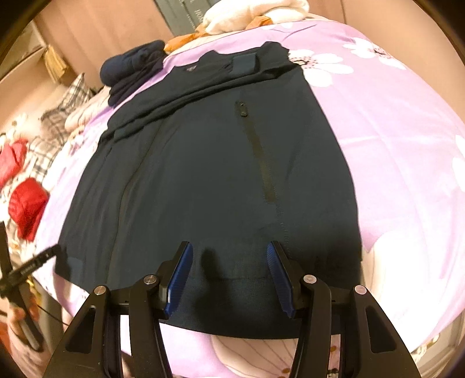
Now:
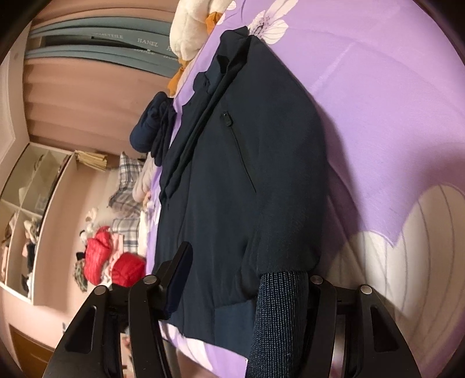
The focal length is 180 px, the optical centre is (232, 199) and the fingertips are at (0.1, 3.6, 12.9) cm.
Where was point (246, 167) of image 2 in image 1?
[259, 161]
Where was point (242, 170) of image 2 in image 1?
[251, 161]
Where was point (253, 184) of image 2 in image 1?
[264, 183]
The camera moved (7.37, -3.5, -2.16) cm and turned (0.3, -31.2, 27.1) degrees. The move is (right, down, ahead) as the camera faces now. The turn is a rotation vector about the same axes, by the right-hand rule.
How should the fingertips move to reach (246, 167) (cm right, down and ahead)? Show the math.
In image 1: (259, 161)
Lens distortion: small
Without the rotation = (259, 161) rotated by (-0.3, 31.2, -27.1) degrees = (348, 116)
Shift in x = 348 - 246 = 102 px
Pixels from centre = 348 - 232 = 116 px
Depth = (focal length * move right - pixels from centre * move ahead) / shift = (180 * 7.37 - 116 * (-2.16)) / 102 = (1326.6 - (-250.56)) / 102 = 1577.16 / 102 = 15.5 cm
Right of the camera = (x - centre x) * depth / focal length = (246 - 232) * 15.5 / 180 = 1.2 cm
Down from the camera = (y - centre y) * depth / focal length = (167 - 199) * 15.5 / 180 = -2.8 cm
From the fingertips = (right, down, depth) - fingertips = (1.2, -2.8, 15.5) - (0.1, 3.6, 12.9) = (1.1, -6.4, 2.6) cm
Would the fingertips close on that exact spot? no
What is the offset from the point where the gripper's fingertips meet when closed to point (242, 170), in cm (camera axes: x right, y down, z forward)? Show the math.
In image 1: (251, 161)
Lens distortion: small
Without the rotation = (251, 161) rotated by (-0.3, 31.2, -27.1) degrees = (337, 123)
Shift in x = 337 - 242 = 95 px
Pixels from centre = 337 - 232 = 105 px
Depth = (focal length * move right - pixels from centre * move ahead) / shift = (180 * 7.37 - 105 * (-2.16)) / 95 = (1326.6 - (-226.8)) / 95 = 1553.4 / 95 = 16.4 cm
Right of the camera = (x - centre x) * depth / focal length = (242 - 232) * 16.4 / 180 = 0.9 cm
Down from the camera = (y - centre y) * depth / focal length = (170 - 199) * 16.4 / 180 = -2.6 cm
From the fingertips = (right, down, depth) - fingertips = (0.9, -2.6, 16.4) - (0.1, 3.6, 12.9) = (0.8, -6.2, 3.5) cm
Would the fingertips close on that exact spot? no
